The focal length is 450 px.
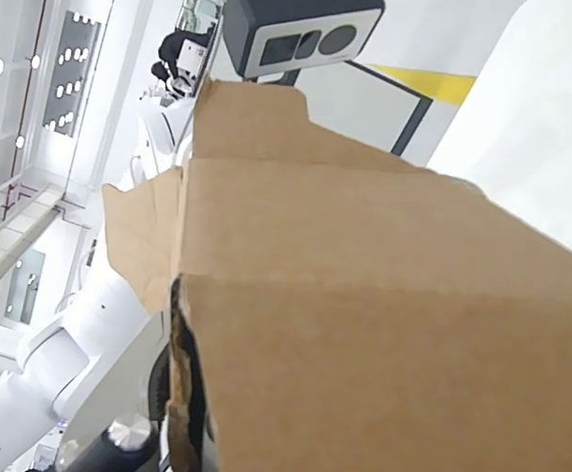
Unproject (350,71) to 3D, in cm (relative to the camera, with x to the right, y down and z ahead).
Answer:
(19.3, -52.4, 152.8)

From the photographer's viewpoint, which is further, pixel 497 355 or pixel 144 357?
pixel 144 357

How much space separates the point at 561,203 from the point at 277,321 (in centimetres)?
35.9

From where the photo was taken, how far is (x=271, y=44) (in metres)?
0.207

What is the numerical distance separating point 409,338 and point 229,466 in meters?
0.030

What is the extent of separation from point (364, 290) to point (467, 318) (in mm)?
15

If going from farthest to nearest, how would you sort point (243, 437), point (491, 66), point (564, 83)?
point (491, 66) > point (564, 83) > point (243, 437)

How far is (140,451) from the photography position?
2.81 inches

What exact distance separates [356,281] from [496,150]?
41.9cm

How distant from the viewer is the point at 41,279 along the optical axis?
17.396 ft

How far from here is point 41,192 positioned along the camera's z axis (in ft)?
19.352

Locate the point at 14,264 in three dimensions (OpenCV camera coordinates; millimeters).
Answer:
(-3547, 308, 5272)

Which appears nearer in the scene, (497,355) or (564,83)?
(497,355)

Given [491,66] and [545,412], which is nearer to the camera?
[545,412]

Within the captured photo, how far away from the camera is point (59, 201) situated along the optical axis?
5.778m

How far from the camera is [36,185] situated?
591.0cm

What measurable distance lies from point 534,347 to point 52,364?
16.68 inches

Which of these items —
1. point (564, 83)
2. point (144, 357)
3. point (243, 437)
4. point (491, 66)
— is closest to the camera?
point (243, 437)

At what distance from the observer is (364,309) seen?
65 mm

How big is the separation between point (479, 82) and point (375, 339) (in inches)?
19.58

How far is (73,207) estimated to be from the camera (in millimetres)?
5732

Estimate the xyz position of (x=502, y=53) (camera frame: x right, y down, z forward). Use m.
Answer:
(0.203, -0.173, 0.476)

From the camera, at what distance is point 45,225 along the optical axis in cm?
559.3
